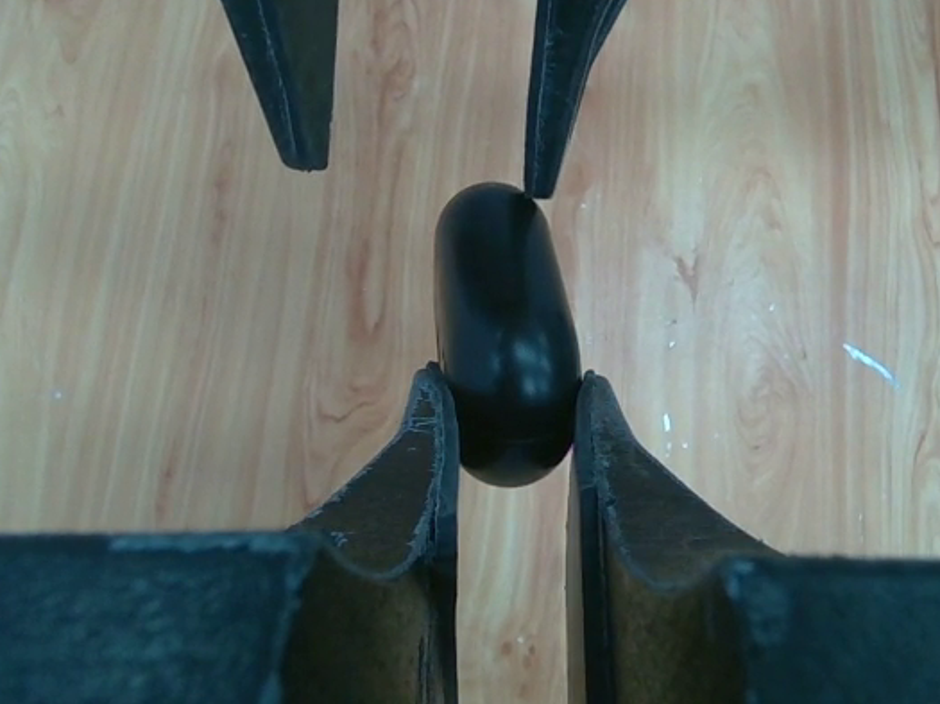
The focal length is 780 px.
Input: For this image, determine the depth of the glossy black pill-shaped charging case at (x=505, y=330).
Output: Roughly 13.1 centimeters.
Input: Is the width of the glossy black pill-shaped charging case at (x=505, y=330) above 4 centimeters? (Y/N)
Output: N.
